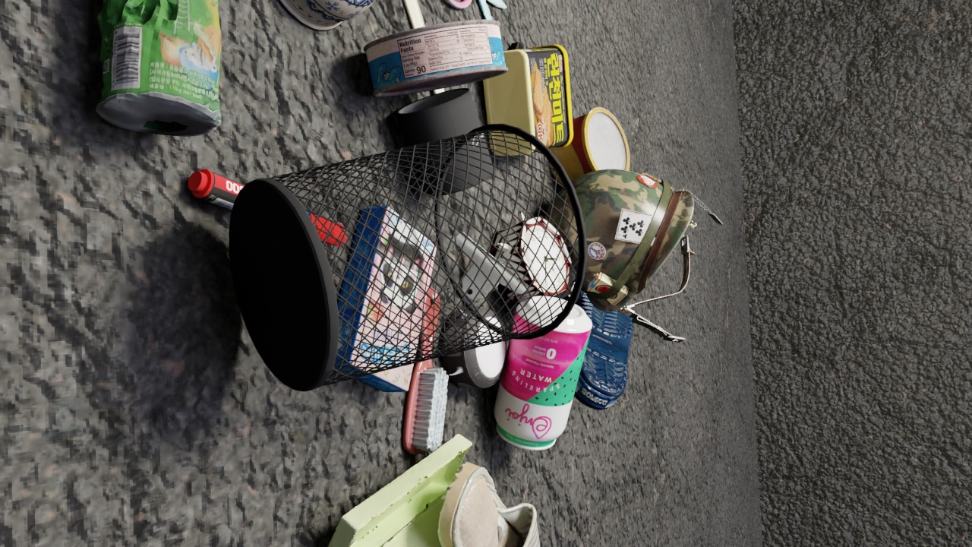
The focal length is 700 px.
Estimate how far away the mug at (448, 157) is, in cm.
72.5
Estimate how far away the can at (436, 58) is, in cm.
65.5
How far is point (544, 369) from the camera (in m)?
0.770
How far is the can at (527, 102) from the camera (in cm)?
87.9
